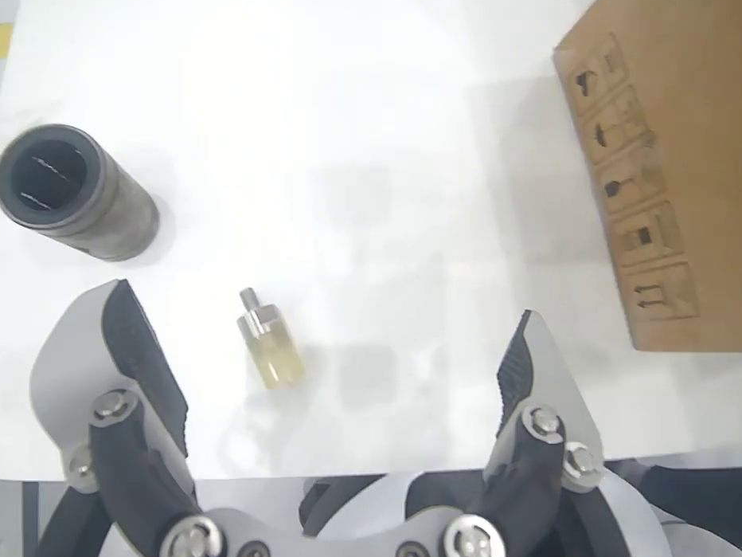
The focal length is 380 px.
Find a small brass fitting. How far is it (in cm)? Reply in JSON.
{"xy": [270, 348], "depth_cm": 21.7}
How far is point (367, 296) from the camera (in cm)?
24.7
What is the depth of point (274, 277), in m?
0.242
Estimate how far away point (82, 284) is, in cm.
22.8
